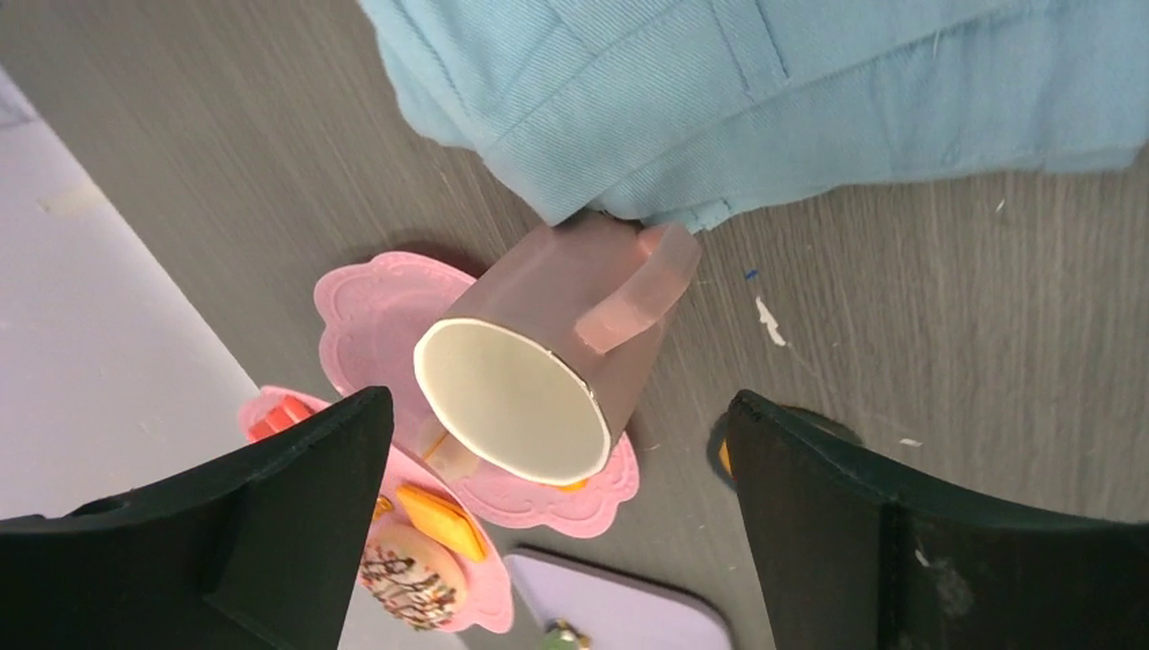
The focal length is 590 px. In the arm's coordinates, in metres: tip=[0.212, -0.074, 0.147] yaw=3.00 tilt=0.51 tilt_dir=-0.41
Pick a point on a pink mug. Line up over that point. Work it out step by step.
Pink mug: pixel (564, 351)
Going straight down, the gripper lands at: (621, 311)
Offset right in the picture ≈ -0.014 m
Offset up in the picture ≈ -0.016 m
Picture right, in the arm's axes = (cos(yaw), sin(yaw)) = (cos(3.00), sin(3.00)) = (-0.990, 0.141)
Picture up, in the arm's axes = (-sin(yaw), cos(yaw)) = (-0.141, -0.990)
Move = offset right * picture right + offset up * picture up = -0.014 * (-0.990, 0.141) + (-0.016) * (-0.141, -0.990) = (0.016, 0.014) m
Target = tip + move = (0.212, -0.074) + (0.016, 0.014) = (0.228, -0.060) m
Length of the move = sqrt(0.016^2 + 0.014^2) = 0.021 m
Lined up already (within 0.02 m)? 0.021 >= 0.02, so no
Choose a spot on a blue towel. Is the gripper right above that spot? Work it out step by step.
Blue towel: pixel (687, 111)
Going straight down, the gripper lands at: (621, 311)
Offset right in the picture ≈ -0.007 m, ignoring height (the point only appears right of the landing spot because of the viewpoint)
Offset up in the picture ≈ 0.035 m
Picture right, in the arm's axes = (cos(yaw), sin(yaw)) = (cos(3.00), sin(3.00)) = (-0.990, 0.141)
Picture up, in the arm's axes = (-sin(yaw), cos(yaw)) = (-0.141, -0.990)
Move = offset right * picture right + offset up * picture up = -0.007 * (-0.990, 0.141) + 0.035 * (-0.141, -0.990) = (0.002, -0.036) m
Target = tip + move = (0.212, -0.074) + (0.002, -0.036) = (0.214, -0.110) m
Length of the move = sqrt(0.002^2 + (-0.036)^2) = 0.036 m
Lined up (within 0.02 m)? 0.036 >= 0.02, so no
